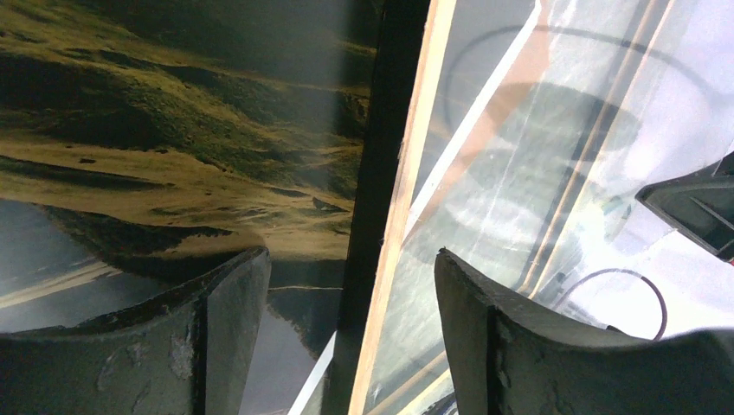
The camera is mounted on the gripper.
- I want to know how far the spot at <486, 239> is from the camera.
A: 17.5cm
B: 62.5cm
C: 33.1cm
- C
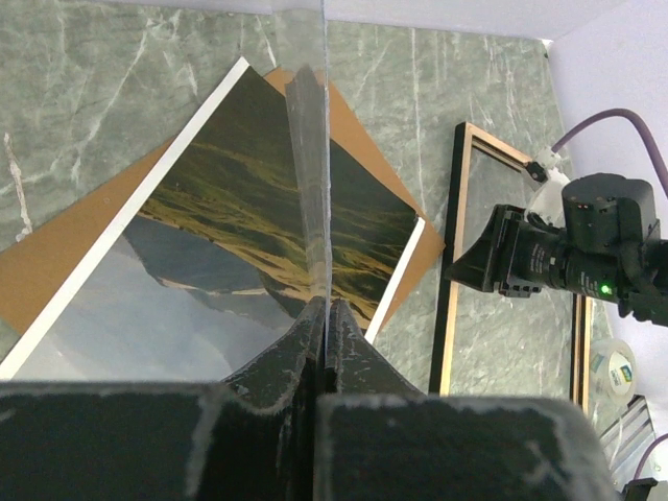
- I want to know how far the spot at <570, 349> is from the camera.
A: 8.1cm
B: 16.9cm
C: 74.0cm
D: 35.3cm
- C
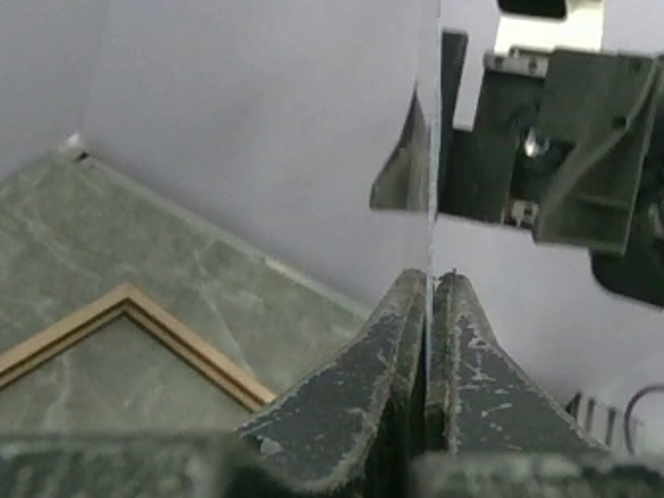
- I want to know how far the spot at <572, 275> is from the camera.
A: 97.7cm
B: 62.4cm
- A
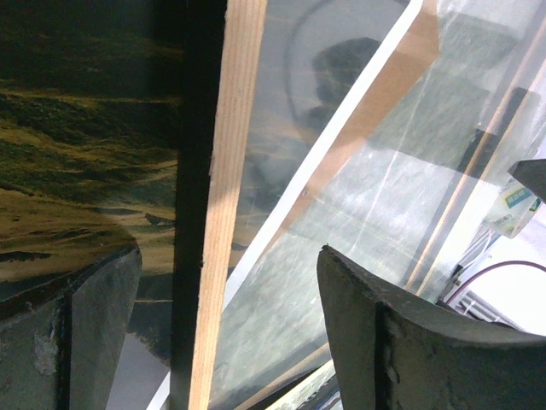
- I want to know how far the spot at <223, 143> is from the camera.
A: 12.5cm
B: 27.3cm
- A
